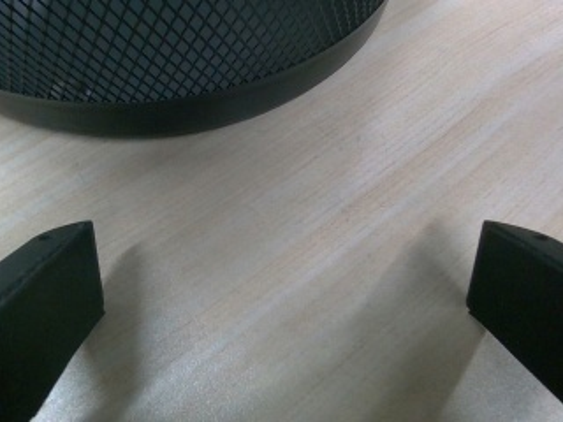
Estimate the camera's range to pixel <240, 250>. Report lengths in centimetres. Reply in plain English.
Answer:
From where the picture was taken, pixel <240, 250> is about 13.3 centimetres away.
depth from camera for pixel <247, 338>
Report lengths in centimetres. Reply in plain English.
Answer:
The z-distance from the camera to pixel <247, 338> is 12.0 centimetres.
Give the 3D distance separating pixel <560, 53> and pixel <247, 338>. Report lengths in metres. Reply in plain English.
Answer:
The distance separating pixel <560, 53> and pixel <247, 338> is roughly 0.193 metres.
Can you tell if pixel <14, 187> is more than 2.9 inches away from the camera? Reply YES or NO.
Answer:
YES.
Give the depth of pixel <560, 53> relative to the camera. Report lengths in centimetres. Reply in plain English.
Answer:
In camera coordinates, pixel <560, 53> has a depth of 18.9 centimetres.
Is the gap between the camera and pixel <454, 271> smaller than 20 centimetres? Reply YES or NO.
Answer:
YES.
